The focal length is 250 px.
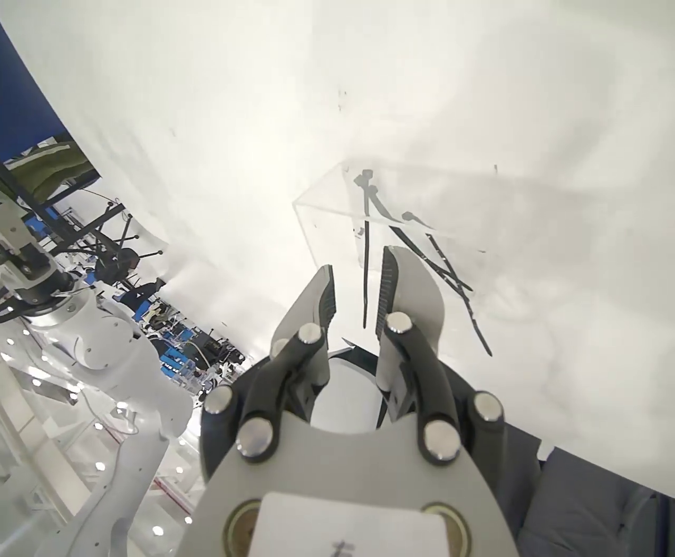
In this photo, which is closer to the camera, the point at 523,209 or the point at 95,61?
the point at 523,209

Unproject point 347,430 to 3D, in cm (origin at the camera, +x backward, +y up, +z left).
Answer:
(-45.3, -30.0, 0.2)

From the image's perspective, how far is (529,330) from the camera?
155 mm

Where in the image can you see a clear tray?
(315, 189)

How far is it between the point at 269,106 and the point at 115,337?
16.01 inches

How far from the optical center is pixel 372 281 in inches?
7.83

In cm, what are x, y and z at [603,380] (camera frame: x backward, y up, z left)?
(-15.2, -7.2, -16.0)

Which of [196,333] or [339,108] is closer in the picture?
[339,108]

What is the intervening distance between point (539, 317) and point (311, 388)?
0.137m

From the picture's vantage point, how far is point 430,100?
96 millimetres

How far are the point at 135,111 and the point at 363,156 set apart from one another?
8.42 inches

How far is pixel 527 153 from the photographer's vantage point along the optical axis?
0.304 feet

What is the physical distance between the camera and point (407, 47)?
0.087 metres

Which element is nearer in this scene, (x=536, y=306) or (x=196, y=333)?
(x=536, y=306)

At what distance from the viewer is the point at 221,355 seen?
4.347 metres

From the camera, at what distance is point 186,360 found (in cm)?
406.7

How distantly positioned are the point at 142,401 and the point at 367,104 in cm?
59.0

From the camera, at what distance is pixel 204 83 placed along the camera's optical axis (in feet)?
0.464
